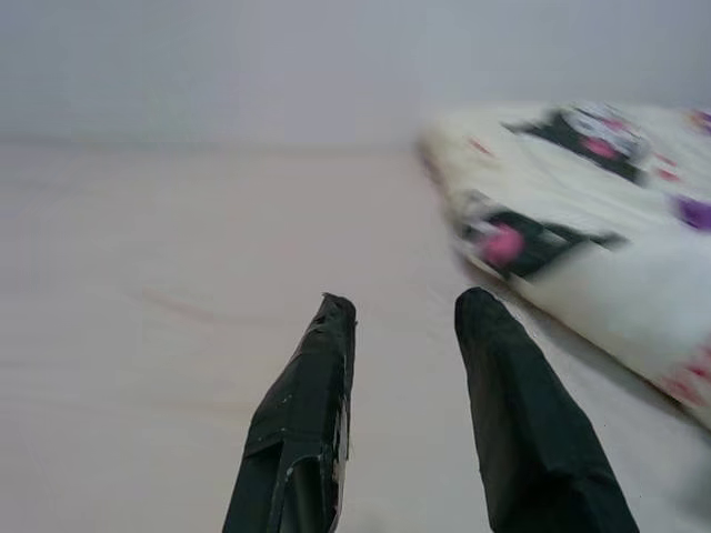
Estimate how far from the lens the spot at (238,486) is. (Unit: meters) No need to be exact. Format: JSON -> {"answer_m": 0.06}
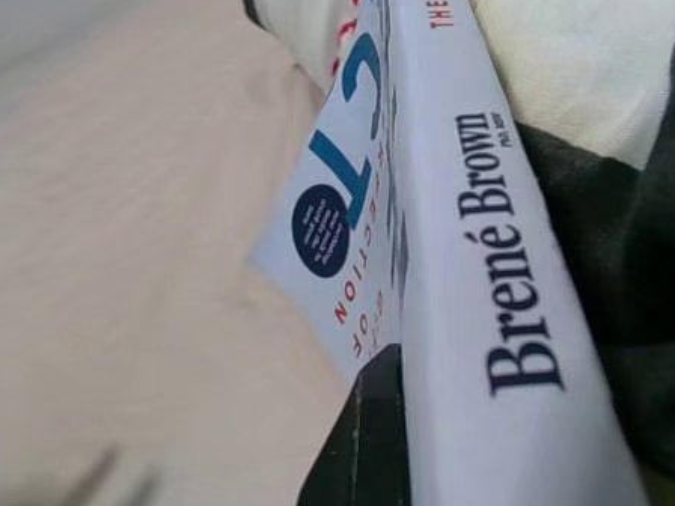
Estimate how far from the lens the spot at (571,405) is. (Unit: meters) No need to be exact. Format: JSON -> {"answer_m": 0.06}
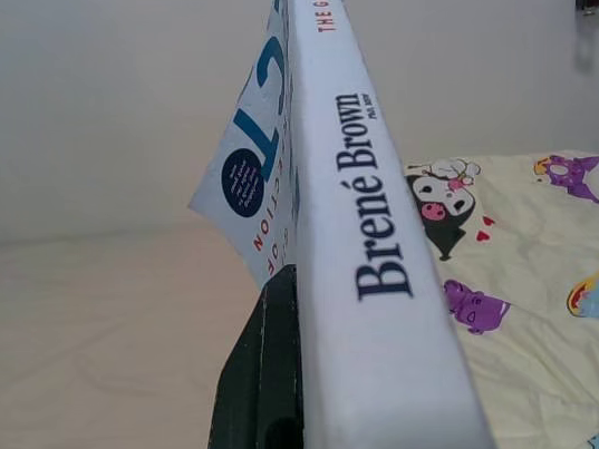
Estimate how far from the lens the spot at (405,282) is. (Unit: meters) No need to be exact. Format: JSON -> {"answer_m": 0.07}
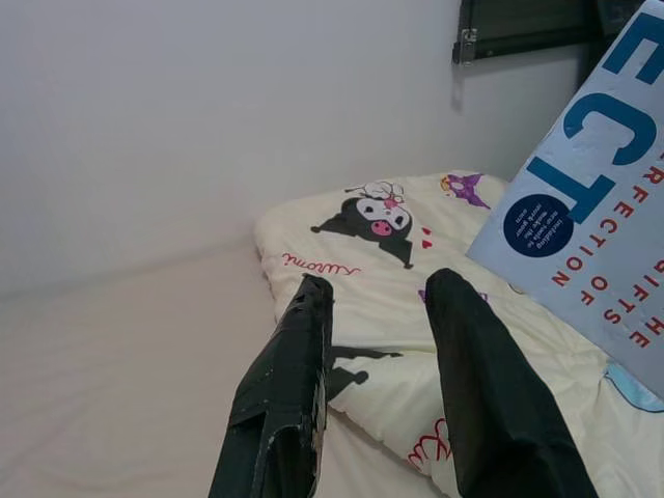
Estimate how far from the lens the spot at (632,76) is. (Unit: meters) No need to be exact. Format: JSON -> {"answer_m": 0.20}
